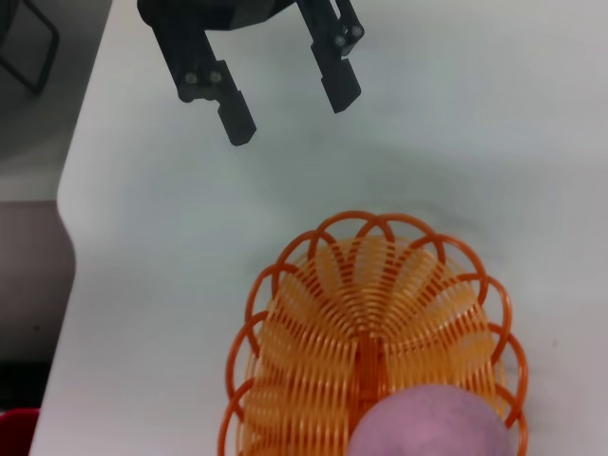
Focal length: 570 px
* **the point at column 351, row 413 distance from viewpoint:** 0.268 m.
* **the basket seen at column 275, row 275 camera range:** 0.272 m.
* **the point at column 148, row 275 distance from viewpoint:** 0.317 m.
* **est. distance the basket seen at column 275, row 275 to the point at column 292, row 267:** 0.010 m.
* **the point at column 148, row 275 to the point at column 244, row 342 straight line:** 0.067 m.
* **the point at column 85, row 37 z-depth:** 0.690 m.
